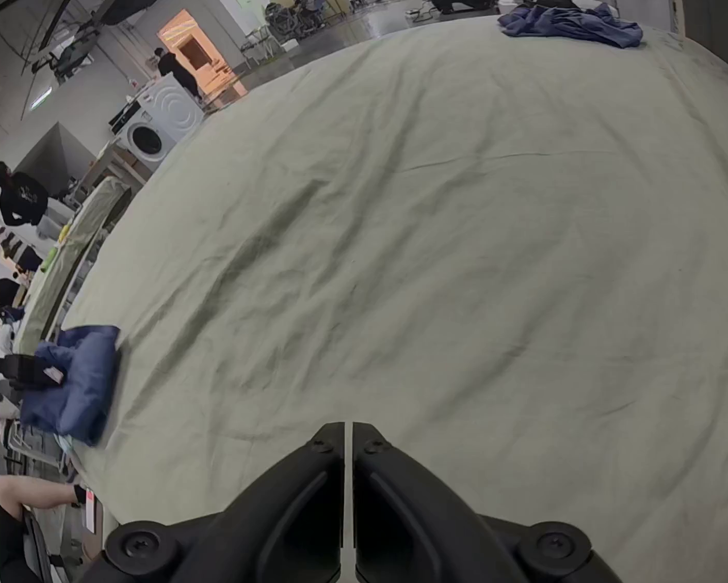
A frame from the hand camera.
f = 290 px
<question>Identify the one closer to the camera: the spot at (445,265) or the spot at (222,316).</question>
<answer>spot at (445,265)</answer>
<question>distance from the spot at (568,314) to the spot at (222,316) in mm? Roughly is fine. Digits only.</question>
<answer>261</answer>
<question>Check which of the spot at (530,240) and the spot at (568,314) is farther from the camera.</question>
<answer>spot at (530,240)</answer>
